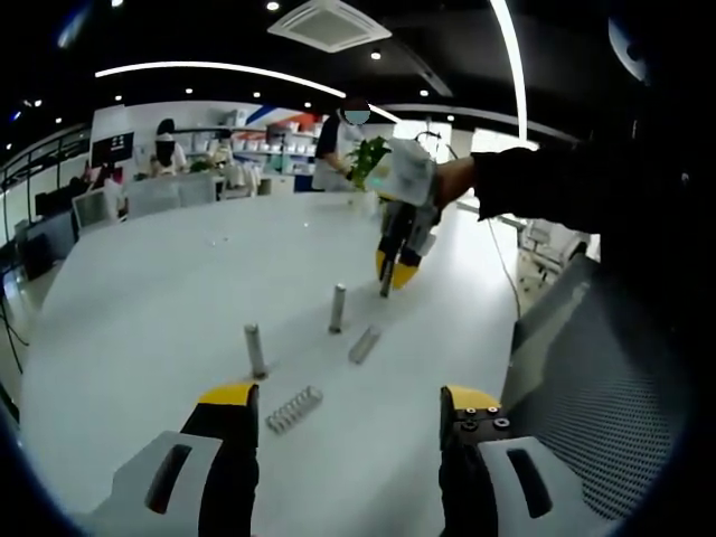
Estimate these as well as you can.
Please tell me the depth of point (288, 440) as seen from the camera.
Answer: 14.2 cm.
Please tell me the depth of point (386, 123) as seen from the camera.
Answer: 464.2 cm.
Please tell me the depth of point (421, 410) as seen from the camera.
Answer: 18.4 cm.
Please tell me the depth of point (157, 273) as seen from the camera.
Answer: 31.6 cm.
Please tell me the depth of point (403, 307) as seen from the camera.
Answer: 34.0 cm.
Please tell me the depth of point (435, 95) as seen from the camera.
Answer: 328.2 cm.
